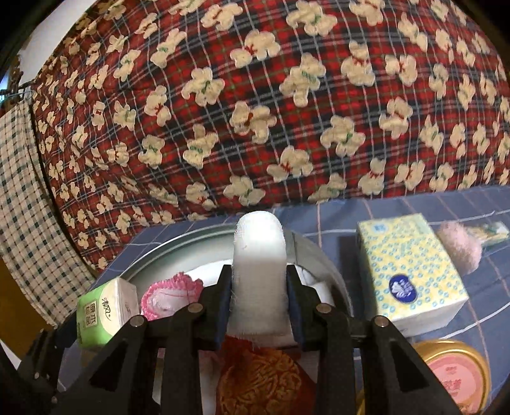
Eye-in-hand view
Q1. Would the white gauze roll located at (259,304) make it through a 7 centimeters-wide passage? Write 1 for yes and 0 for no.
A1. 1

